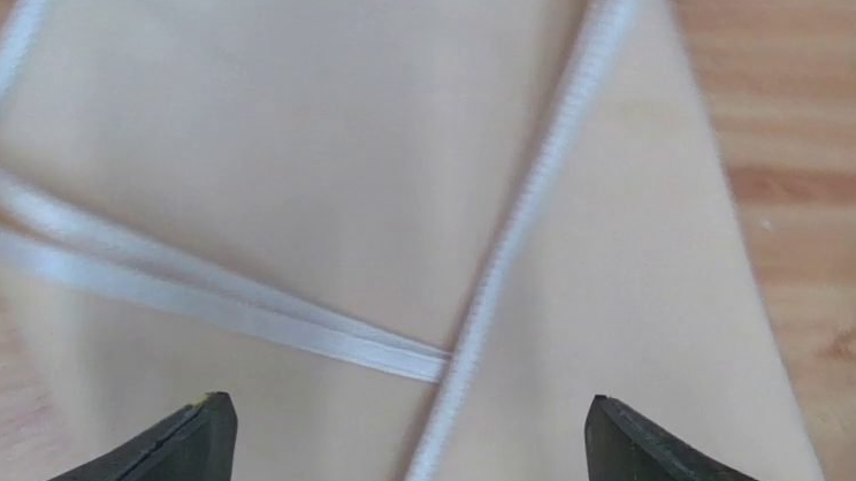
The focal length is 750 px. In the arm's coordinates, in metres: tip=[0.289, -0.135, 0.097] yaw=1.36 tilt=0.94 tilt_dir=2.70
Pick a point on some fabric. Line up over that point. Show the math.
Fabric: at (292, 59)
Going straight down, the gripper lands at: (326, 388)
Gap right in the image ≈ -0.012 m
Gap up in the image ≈ 0.101 m
Image right, in the arm's axes = (cos(yaw), sin(yaw)) = (cos(1.36), sin(1.36)) = (0.209, 0.978)
Image up, in the arm's axes = (-sin(yaw), cos(yaw)) = (-0.978, 0.209)
Move = gap right × image right + gap up × image up = -0.012 × (0.209, 0.978) + 0.101 × (-0.978, 0.209) = (-0.101, 0.009) m
Goal = tip + move = (0.289, -0.135) + (-0.101, 0.009) = (0.188, -0.126) m
Length of the move = √((-0.101)² + 0.009²) = 0.101 m
Lined up to begin with (within 0.02 m)? 0.101 ≥ 0.02, so no
